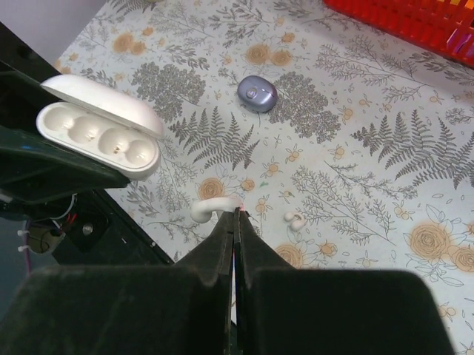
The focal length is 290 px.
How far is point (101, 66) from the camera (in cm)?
56.6
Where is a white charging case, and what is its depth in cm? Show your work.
Position in the image: (102, 123)
Endpoints: (57, 102), (159, 150)
Span in the image = sqrt((159 - 57)^2 + (150 - 102)^2) = 113 px
Actual span ≈ 6.0 cm
Depth = focal length * actual span / span in the image = 290 * 6.0 / 113 = 15.4 cm
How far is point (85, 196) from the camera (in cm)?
49.0
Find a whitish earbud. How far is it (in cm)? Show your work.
Position in the image: (297, 221)
Endpoints: (289, 212), (301, 229)
Span in the image = sqrt((301 - 289)^2 + (229 - 212)^2) = 21 px
Actual span ≈ 2.7 cm
Depth = focal length * actual span / span in the image = 290 * 2.7 / 21 = 37.3 cm
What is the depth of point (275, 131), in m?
0.433
